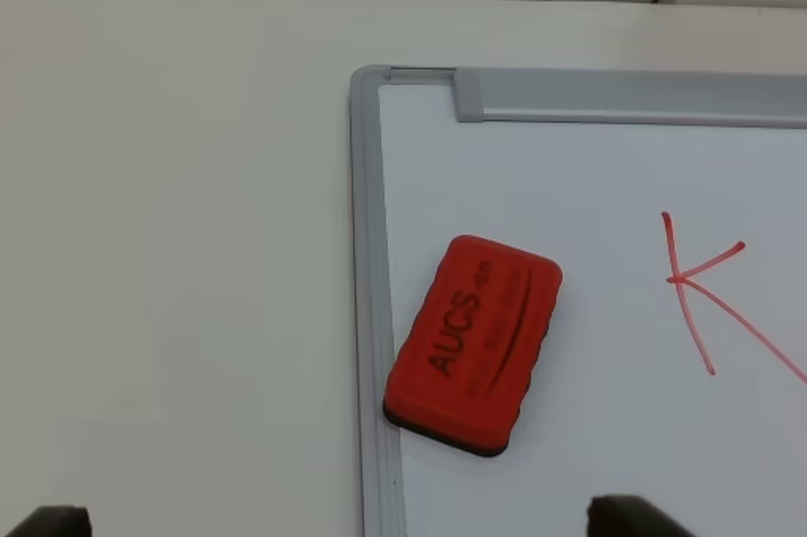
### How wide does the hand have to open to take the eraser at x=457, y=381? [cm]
approximately 5.6 cm

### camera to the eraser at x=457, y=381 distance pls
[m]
approximately 0.423 m

